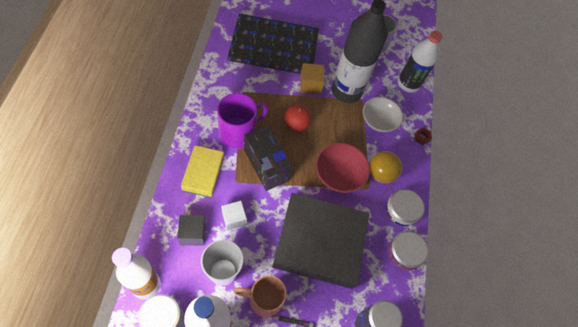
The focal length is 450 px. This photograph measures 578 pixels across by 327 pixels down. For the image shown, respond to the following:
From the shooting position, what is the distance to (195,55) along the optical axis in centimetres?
200.0

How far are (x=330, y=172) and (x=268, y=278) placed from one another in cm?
32.1

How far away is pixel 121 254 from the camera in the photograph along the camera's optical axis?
2.444 feet

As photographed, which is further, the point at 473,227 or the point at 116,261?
the point at 473,227

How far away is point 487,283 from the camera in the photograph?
1673 millimetres

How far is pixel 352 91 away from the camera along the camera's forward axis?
1.167m

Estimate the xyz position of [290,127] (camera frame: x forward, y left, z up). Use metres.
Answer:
(1.125, -0.004, 0.090)

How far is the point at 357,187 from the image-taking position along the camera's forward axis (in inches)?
42.23

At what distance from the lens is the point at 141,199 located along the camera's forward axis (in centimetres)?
167.4

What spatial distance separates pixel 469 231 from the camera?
176.1cm

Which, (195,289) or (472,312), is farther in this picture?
(472,312)

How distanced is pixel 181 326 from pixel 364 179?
523mm

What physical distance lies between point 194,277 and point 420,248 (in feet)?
1.661

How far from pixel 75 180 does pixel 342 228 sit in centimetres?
67.2

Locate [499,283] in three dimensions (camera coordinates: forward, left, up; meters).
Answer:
(1.678, -0.792, -0.451)

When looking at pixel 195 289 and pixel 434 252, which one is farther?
pixel 434 252

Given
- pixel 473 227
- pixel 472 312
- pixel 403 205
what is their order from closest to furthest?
pixel 403 205, pixel 472 312, pixel 473 227

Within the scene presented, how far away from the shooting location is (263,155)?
1.031 m

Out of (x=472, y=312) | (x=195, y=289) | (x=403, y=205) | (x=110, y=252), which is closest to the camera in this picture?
(x=195, y=289)

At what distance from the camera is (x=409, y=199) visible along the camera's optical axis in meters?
1.066

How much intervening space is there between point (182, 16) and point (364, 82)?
36.01 inches

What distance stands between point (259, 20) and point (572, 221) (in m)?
1.506

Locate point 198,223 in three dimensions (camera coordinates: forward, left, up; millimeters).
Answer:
(966, 196, -129)
